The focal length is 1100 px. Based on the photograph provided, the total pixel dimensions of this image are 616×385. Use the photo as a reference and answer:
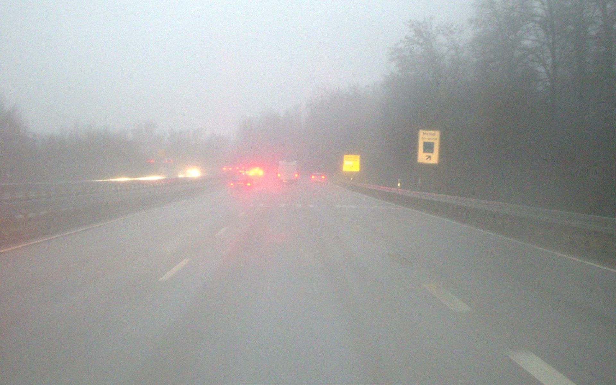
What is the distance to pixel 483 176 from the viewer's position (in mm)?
61457

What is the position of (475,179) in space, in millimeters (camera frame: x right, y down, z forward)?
(9490, -490, 61419)

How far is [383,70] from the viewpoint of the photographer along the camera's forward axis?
2428 inches

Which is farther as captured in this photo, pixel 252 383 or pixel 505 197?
pixel 505 197

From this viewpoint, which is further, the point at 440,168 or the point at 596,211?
the point at 440,168

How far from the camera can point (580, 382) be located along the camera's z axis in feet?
26.8

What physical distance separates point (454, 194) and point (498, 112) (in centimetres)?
515

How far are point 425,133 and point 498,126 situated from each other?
4027 millimetres

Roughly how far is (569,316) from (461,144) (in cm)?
4992

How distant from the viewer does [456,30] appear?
61.1m

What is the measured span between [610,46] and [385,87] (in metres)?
30.8

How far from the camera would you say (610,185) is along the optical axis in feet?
111

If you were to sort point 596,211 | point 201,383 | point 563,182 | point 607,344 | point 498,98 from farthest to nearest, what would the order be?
point 498,98 > point 563,182 > point 596,211 > point 607,344 > point 201,383

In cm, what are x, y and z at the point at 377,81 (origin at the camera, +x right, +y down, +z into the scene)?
(399, -598, 6175)

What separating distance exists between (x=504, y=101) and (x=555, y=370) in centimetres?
5374

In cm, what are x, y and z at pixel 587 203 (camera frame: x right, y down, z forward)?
(933, 51, 3644)

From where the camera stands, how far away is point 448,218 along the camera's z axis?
6170 cm

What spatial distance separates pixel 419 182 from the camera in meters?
61.9

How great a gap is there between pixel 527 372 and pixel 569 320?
143 inches

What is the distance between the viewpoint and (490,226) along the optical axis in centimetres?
6126

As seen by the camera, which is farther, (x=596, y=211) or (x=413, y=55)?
(x=413, y=55)

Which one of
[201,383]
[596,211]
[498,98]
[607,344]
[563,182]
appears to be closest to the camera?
[201,383]

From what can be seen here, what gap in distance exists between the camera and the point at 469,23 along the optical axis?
60945mm
